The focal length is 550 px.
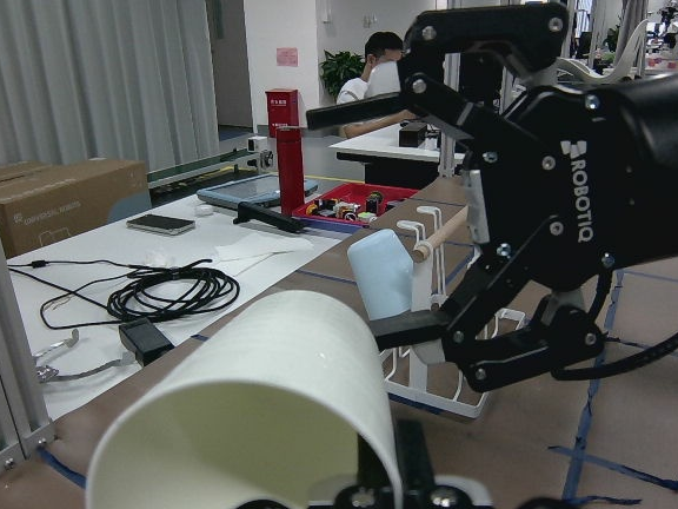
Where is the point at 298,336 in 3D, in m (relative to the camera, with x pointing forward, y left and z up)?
(0.147, 0.011, -0.022)

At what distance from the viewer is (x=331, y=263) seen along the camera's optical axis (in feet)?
3.10

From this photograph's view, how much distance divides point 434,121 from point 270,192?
1.32 meters

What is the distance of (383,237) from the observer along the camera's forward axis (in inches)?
23.05

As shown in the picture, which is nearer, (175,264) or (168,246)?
(175,264)

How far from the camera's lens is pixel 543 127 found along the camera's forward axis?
0.21 metres

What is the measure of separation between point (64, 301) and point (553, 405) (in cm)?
84.2

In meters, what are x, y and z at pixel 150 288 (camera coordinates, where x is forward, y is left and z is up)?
(1.033, 0.353, -0.063)

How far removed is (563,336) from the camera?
0.741 ft

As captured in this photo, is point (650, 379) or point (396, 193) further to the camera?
point (396, 193)

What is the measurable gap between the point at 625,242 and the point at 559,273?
28 mm

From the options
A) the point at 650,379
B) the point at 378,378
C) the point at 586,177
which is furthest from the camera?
the point at 650,379

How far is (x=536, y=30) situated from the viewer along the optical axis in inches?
8.19

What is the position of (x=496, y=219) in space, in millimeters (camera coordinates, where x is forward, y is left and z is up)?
(218, -63, 14)

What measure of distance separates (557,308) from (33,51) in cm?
394.9

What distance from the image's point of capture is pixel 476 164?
216mm

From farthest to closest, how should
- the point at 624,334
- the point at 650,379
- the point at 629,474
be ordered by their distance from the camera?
the point at 624,334
the point at 650,379
the point at 629,474

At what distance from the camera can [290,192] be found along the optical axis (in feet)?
4.57

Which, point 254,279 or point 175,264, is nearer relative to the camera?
point 254,279

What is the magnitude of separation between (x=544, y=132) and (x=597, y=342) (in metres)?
0.09

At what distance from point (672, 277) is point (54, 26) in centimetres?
381.6

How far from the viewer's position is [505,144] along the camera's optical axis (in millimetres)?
211

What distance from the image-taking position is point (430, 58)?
0.683 feet
